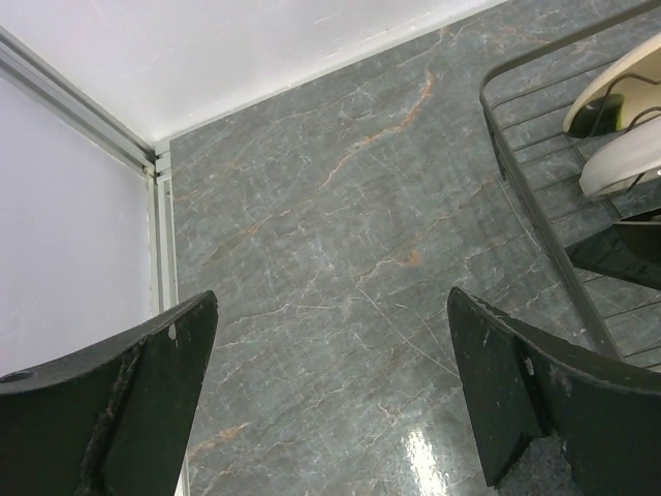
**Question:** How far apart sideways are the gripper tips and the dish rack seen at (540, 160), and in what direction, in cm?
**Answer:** right 19.7

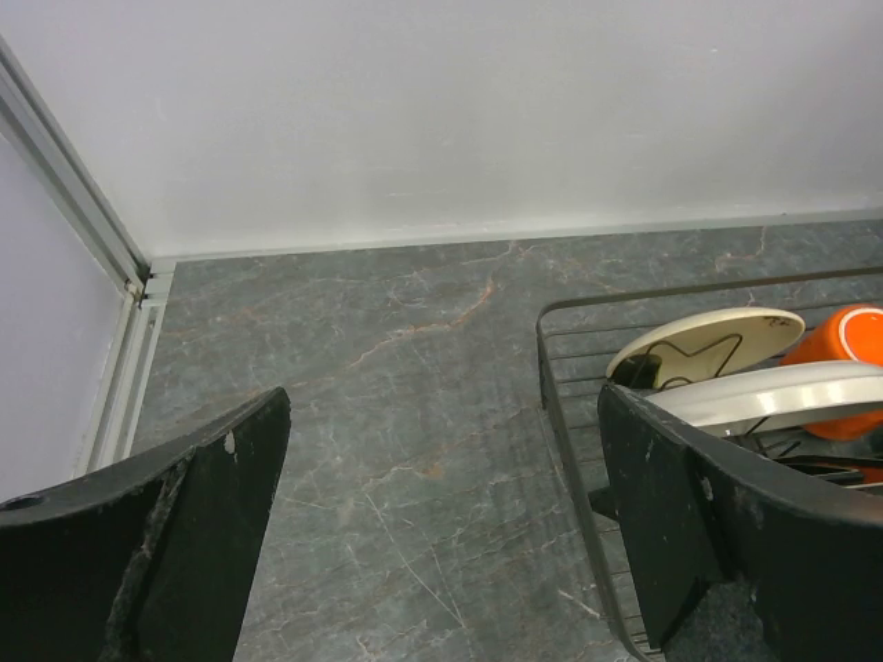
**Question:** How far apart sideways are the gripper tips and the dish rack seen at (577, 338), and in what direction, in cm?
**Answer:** right 13.0

